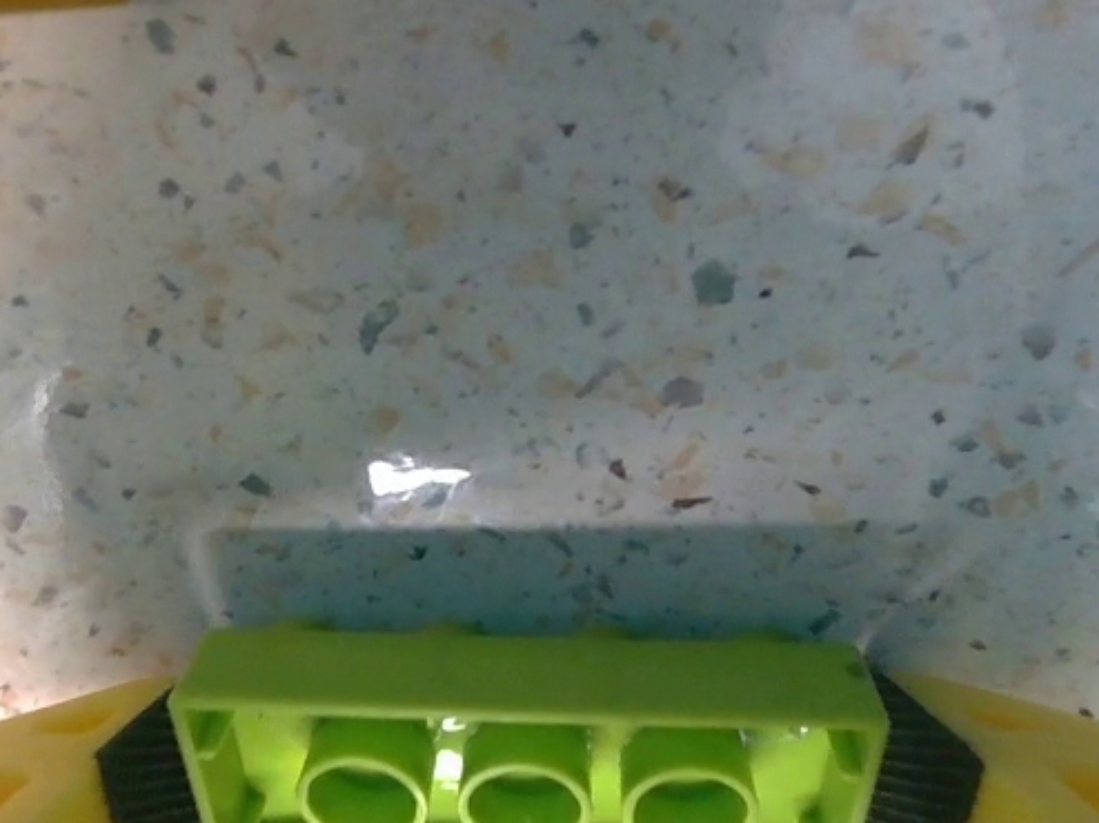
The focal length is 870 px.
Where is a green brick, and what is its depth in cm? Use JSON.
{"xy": [439, 775], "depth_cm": 9.1}
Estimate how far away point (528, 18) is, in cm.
6.3
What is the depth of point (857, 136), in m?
0.066
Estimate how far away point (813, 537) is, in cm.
8.3
